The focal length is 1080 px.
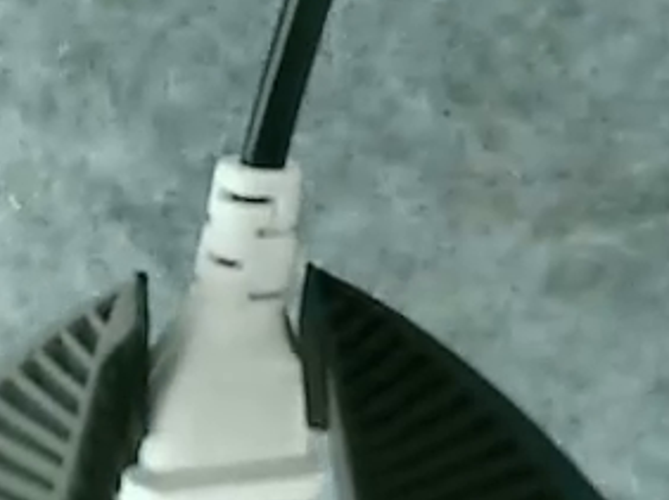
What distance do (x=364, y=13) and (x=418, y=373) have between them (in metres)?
0.057

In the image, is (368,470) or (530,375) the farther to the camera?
(530,375)

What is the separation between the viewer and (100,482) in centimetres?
10.1

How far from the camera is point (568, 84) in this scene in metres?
0.148

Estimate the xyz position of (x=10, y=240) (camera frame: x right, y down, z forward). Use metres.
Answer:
(-0.048, -0.001, 0.157)

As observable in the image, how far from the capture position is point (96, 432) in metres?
0.101

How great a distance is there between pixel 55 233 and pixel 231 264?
0.048 meters

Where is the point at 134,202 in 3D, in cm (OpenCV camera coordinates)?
(-2.9, -0.7, 15.6)

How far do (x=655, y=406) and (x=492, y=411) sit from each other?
7.1 cm

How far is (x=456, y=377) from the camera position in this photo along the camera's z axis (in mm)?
108

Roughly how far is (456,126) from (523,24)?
1.7 cm

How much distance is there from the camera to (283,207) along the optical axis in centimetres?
11.8

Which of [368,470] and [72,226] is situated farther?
[72,226]

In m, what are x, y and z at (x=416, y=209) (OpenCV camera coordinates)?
(0.012, -0.006, 0.154)

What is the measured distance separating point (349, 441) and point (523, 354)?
0.068m

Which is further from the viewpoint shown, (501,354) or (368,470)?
(501,354)

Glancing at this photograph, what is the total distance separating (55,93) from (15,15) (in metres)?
0.012

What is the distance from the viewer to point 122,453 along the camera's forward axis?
0.109m

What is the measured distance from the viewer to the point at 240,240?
118 millimetres

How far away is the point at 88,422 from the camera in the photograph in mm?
101

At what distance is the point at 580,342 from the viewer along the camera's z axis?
16.2cm
